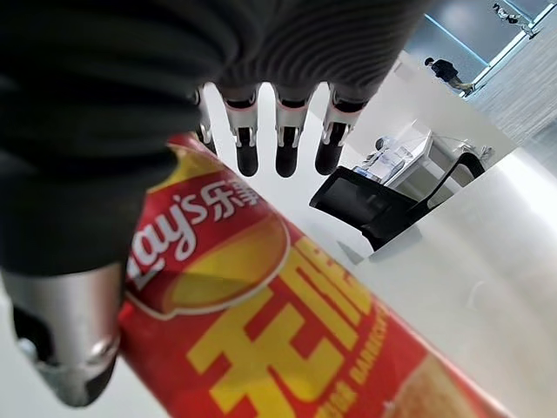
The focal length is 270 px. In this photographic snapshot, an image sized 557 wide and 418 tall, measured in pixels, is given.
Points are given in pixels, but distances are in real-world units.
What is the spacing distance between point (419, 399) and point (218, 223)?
7.6cm

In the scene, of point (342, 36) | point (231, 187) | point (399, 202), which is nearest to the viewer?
point (342, 36)

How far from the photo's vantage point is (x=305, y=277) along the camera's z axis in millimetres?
87

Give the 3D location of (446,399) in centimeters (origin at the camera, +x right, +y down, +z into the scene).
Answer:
(5.1, 5.0, 7.7)

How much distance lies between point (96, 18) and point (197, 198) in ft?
0.184

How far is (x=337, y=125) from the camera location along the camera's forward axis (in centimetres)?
14.5

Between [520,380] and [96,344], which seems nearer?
[96,344]

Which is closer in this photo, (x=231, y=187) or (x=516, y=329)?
(x=231, y=187)

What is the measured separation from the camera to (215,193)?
0.314 ft

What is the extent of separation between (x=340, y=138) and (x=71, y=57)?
0.135 metres

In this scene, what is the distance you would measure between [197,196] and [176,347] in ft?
0.153

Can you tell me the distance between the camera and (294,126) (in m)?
0.158

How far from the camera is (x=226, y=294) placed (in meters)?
0.080

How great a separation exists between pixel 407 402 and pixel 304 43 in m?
0.102

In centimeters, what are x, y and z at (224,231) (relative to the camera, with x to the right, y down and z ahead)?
(-1.3, 0.3, 8.8)

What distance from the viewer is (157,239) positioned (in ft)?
0.283

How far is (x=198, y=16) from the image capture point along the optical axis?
0.165 feet

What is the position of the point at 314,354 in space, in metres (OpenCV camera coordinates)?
(0.014, 0.037, 0.076)

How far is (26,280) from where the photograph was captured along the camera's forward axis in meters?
0.055

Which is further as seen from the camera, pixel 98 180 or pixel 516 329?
pixel 516 329

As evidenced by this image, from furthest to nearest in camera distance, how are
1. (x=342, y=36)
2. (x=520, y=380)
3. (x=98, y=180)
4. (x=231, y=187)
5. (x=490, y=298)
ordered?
1. (x=490, y=298)
2. (x=520, y=380)
3. (x=231, y=187)
4. (x=342, y=36)
5. (x=98, y=180)

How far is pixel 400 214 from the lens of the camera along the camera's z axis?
1136 mm

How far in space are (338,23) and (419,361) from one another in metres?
0.096
